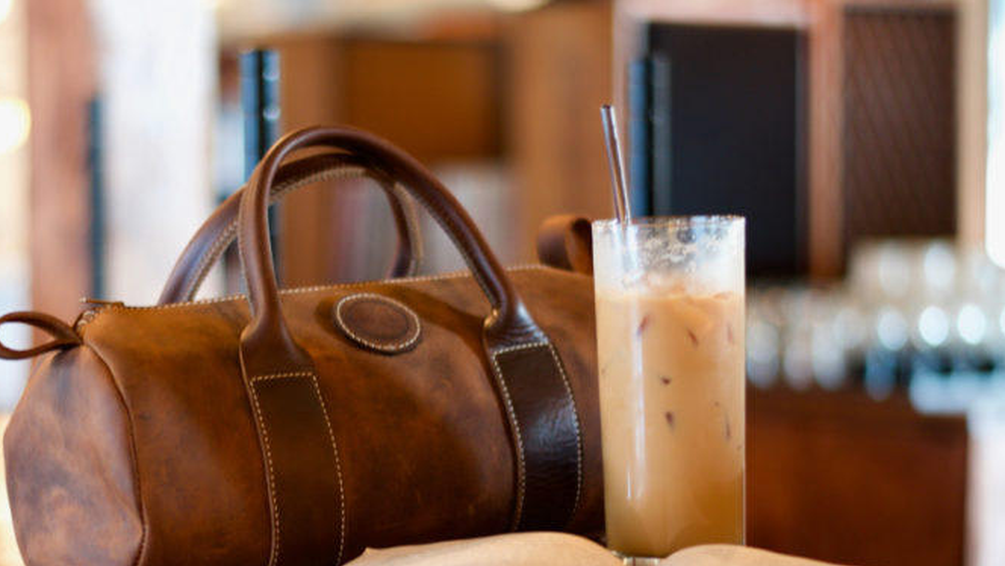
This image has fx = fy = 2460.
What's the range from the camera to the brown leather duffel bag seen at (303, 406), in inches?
44.4 in
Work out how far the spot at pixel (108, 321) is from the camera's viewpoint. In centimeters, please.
112.9 cm
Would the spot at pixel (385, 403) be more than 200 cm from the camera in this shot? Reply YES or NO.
NO
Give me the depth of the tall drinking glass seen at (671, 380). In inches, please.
44.3 in
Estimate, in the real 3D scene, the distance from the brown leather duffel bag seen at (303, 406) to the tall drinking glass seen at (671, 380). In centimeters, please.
16.8 cm
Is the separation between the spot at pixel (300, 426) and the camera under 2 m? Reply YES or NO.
YES
